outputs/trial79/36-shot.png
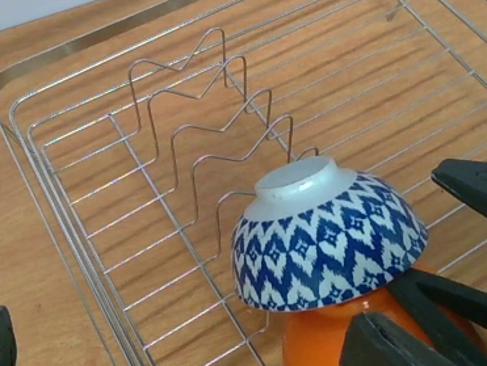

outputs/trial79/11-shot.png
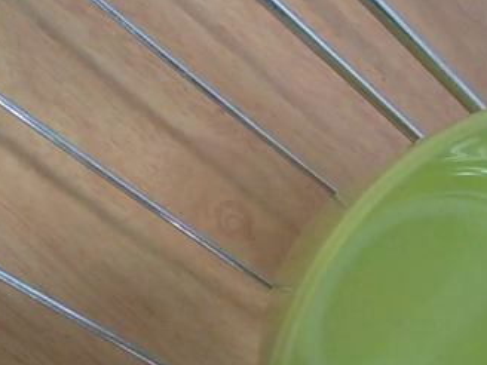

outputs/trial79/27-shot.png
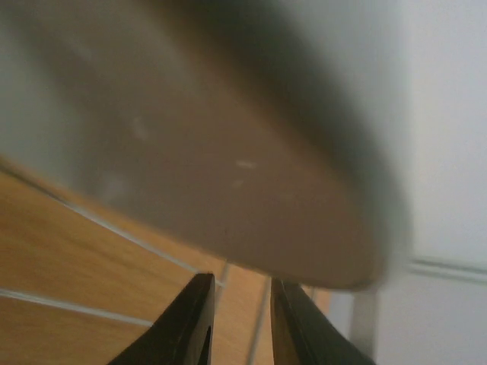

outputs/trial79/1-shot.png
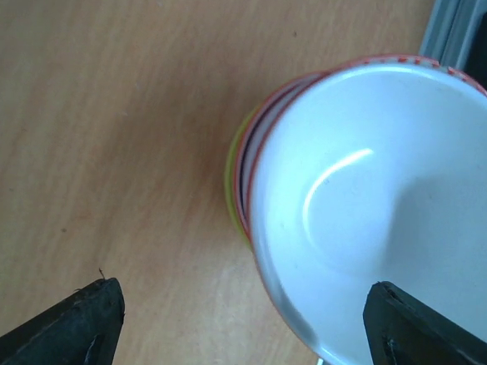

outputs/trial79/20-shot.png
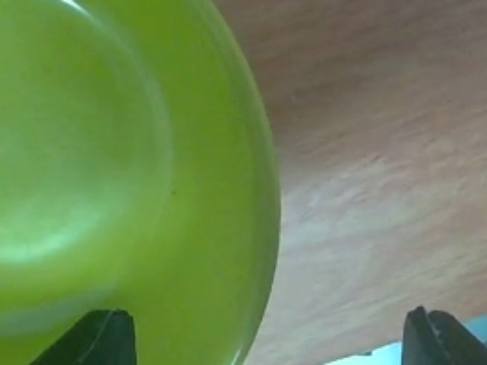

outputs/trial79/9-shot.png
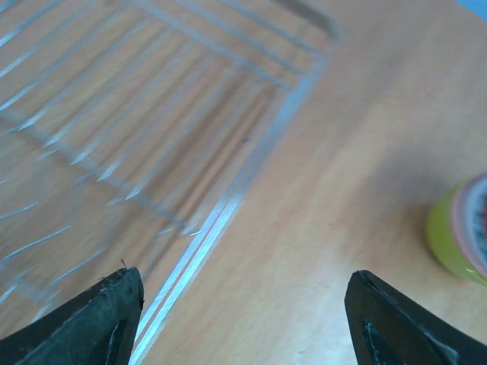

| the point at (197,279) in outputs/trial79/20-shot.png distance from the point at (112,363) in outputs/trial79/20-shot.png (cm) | 4.7 |
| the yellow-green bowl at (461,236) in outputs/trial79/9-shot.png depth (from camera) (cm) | 27.2 |
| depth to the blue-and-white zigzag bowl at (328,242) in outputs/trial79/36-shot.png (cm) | 28.3 |
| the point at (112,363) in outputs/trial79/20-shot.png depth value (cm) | 8.8 |
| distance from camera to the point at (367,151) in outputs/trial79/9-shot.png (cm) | 35.7 |
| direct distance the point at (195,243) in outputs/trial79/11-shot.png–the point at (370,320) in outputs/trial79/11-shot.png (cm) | 5.2 |
